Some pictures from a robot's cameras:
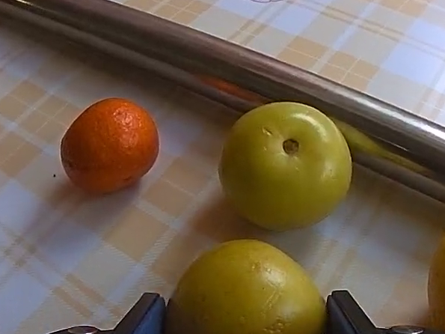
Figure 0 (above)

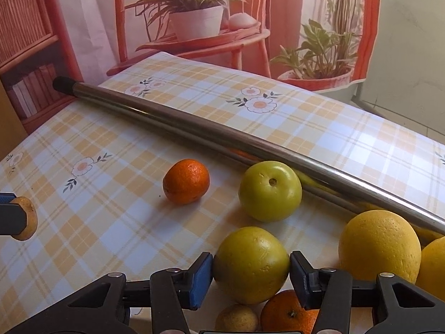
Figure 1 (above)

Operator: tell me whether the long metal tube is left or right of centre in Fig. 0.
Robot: right
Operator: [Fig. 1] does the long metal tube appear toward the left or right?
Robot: right
